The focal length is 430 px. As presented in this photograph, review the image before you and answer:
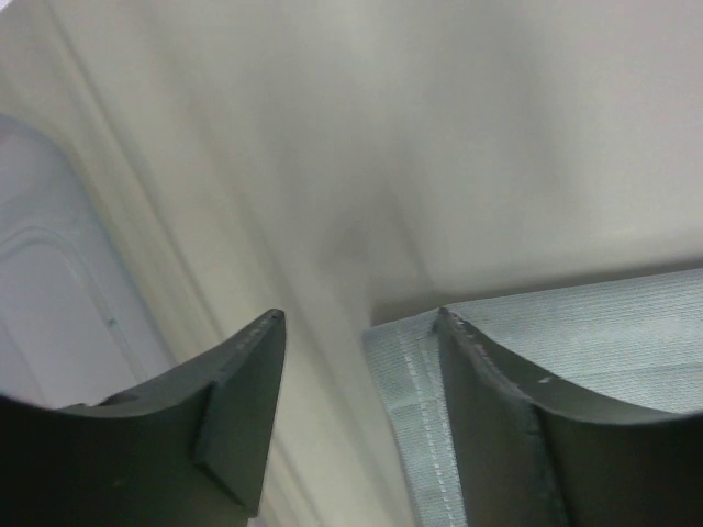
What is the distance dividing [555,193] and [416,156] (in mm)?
46

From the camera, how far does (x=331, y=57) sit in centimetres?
14.6

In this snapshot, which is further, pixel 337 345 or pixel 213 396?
pixel 337 345

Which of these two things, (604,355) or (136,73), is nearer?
(604,355)

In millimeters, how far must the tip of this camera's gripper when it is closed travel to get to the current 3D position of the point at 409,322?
24

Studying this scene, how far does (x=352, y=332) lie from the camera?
17.2 centimetres

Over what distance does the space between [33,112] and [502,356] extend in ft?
0.726

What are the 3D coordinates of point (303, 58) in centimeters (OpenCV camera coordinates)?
(-1.9, -7.2, 14.8)

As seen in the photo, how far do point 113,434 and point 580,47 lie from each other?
145mm

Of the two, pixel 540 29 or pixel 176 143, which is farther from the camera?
pixel 176 143

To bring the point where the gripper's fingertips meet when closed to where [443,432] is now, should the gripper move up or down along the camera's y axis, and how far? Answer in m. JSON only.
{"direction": "down", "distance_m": 0.048}

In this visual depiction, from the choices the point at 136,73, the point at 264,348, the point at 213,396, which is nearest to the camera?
the point at 213,396

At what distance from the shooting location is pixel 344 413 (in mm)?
184

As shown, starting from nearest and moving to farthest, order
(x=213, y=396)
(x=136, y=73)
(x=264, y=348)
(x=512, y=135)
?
(x=213, y=396) < (x=264, y=348) < (x=512, y=135) < (x=136, y=73)

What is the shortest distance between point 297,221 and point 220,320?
0.061 m

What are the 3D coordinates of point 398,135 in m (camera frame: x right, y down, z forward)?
(0.014, -0.044, 0.146)

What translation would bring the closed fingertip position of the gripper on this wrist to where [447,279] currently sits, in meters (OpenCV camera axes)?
(0.032, -0.014, 0.005)

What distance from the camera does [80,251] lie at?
0.674ft

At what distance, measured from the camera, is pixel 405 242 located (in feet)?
0.510

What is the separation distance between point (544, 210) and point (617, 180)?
22 millimetres

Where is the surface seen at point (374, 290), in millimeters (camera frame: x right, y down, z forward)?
(6, 10, 164)

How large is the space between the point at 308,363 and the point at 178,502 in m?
0.115

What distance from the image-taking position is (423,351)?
165 millimetres

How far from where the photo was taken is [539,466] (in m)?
0.060

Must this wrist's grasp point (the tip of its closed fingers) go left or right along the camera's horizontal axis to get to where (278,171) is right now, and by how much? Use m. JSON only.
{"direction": "left", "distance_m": 0.031}

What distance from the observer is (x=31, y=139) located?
0.196 m

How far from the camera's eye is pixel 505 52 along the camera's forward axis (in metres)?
0.129
